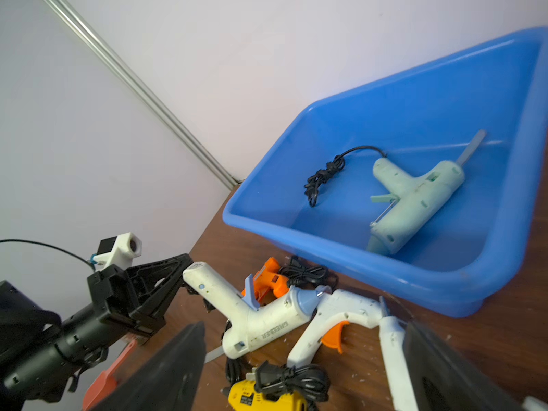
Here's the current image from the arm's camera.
Check the photo: how much farther is the spot at pixel [274, 170] than the spot at pixel [427, 40] in metres?
~0.170 m
i need the depth for the spot at pixel [300, 301]
[metres]
~0.292 m
As seen in the photo, which lies farther from the camera: the big white glue gun @ [258, 320] or the orange trigger @ [333, 336]?
the big white glue gun
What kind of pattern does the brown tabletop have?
Wood grain
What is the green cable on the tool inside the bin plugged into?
The cable on the tool inside the bin is black, not green, and it is bundled up rather than visibly plugged in.
How far away does the spot at pixel [322, 216] sit from the point where this was shot in metres?
~0.436 m
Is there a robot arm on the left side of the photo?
Yes, a black one.
